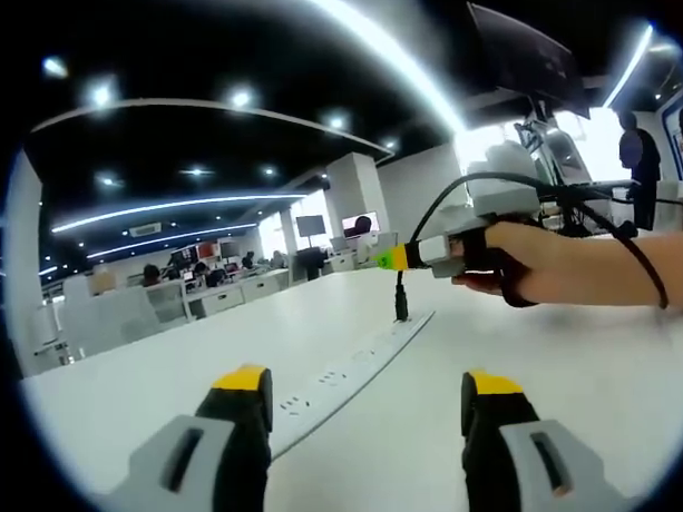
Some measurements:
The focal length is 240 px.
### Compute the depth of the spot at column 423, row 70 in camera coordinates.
2155 millimetres

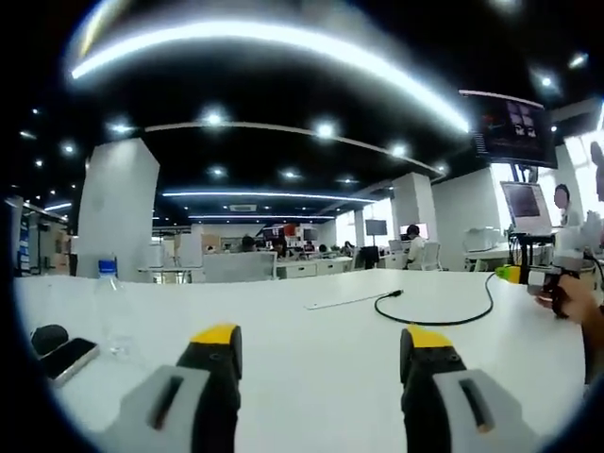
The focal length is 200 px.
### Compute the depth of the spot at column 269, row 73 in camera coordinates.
1769 millimetres

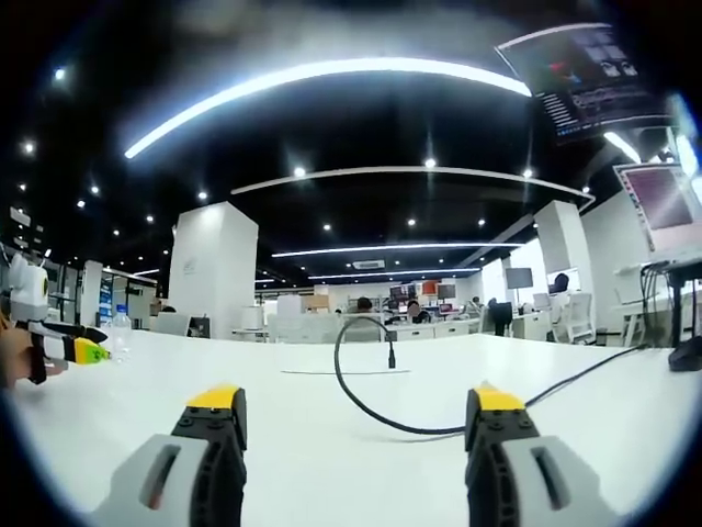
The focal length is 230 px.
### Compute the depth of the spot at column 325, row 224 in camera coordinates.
4558 millimetres

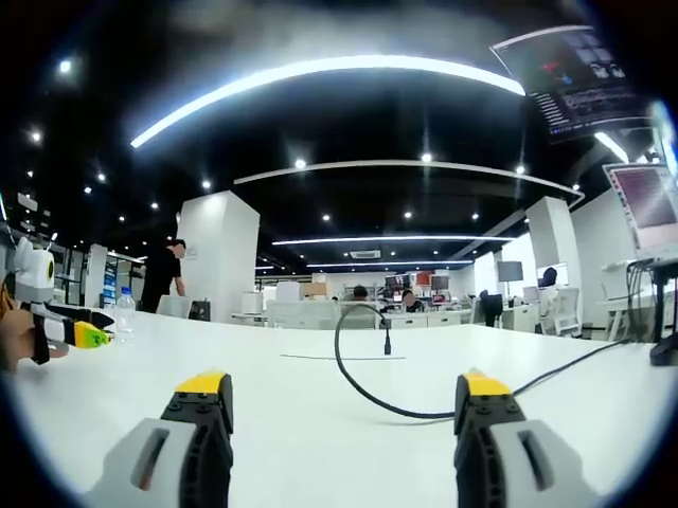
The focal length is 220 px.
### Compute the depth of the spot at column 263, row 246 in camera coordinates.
5486 millimetres

